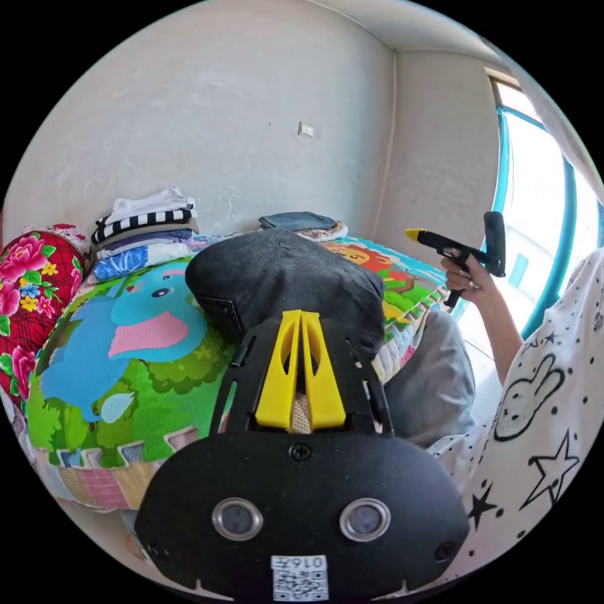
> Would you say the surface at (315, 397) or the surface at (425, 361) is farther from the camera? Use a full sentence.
Comparing the surface at (315, 397) with the surface at (425, 361), the object at greater depth is the surface at (425, 361).
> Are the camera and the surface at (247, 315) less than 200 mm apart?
no
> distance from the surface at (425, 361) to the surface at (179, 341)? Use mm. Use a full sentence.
In the real scene, the surface at (425, 361) and the surface at (179, 341) are separated by 559 mm, point to point.
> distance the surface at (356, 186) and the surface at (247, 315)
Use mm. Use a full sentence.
The surface at (356, 186) and the surface at (247, 315) are 1662 mm apart.
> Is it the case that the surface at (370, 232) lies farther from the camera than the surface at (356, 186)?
yes
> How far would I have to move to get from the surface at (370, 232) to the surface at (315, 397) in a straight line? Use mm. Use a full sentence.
The surface at (370, 232) and the surface at (315, 397) are 2120 mm apart.
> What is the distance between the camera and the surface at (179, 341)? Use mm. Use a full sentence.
The camera sees the surface at (179, 341) at a depth of 269 mm.
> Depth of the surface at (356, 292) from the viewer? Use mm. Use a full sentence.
As far as I can tell, the surface at (356, 292) is 285 mm from the camera.
